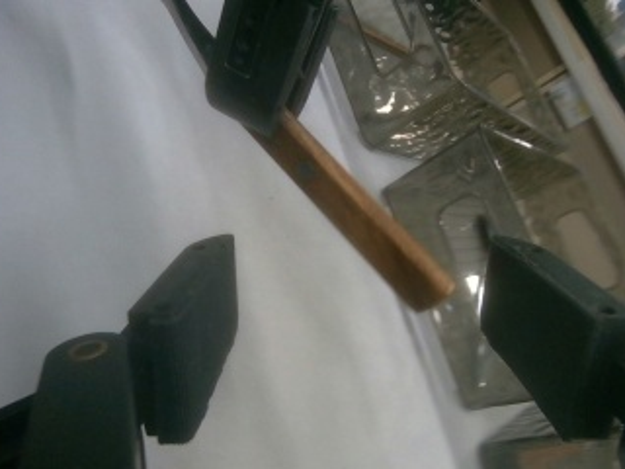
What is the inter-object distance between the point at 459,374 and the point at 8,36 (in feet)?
0.87

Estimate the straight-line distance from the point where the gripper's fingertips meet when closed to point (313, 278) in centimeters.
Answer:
9.9

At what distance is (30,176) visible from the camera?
0.459 feet

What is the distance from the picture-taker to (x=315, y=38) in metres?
0.13

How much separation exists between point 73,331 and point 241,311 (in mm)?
62

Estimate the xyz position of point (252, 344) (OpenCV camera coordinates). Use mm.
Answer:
(-24, 44, 171)

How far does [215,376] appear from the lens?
0.08 meters

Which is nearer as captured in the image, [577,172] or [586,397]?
[586,397]

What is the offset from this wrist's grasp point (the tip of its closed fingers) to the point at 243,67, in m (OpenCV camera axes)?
(-0.030, -0.052, 0.004)

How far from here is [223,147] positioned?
205 millimetres

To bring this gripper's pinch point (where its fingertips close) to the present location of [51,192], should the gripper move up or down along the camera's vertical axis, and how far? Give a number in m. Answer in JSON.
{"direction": "up", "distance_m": 0.021}

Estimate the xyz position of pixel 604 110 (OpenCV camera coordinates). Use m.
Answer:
(0.903, -0.384, 1.283)

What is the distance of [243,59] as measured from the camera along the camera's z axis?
0.376 ft

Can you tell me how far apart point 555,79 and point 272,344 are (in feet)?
5.22

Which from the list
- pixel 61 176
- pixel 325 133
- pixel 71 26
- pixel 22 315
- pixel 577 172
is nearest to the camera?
pixel 22 315

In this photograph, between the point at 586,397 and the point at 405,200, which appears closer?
the point at 586,397

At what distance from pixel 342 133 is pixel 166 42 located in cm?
12.3

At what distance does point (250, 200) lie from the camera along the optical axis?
0.20 meters

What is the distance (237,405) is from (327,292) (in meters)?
0.07

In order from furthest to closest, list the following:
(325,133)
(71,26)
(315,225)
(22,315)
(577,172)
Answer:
1. (577,172)
2. (325,133)
3. (315,225)
4. (71,26)
5. (22,315)

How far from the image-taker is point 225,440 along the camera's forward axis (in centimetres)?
14.7

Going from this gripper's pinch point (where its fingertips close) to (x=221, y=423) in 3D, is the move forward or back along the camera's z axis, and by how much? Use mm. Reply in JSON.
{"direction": "forward", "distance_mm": 37}

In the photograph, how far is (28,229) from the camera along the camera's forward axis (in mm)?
133

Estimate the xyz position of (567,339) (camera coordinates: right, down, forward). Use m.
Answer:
(0.044, 0.018, 0.072)

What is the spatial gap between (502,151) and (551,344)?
258 mm

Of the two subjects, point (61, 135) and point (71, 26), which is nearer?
point (61, 135)

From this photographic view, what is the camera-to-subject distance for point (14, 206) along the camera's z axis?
0.437ft
